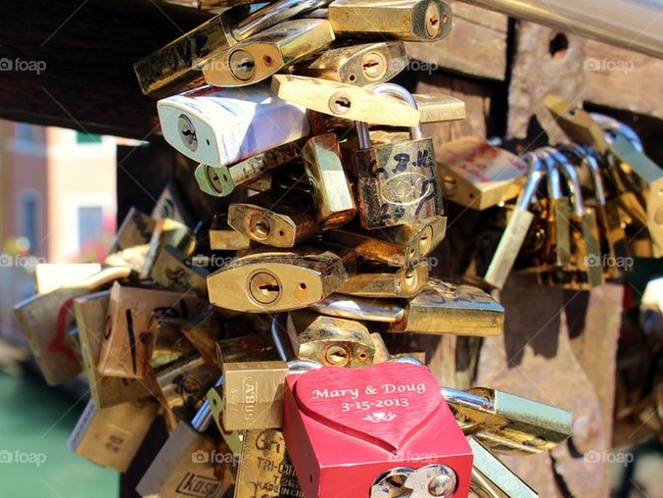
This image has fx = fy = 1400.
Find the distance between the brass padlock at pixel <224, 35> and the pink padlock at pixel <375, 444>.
They're about 13.3 cm apart.

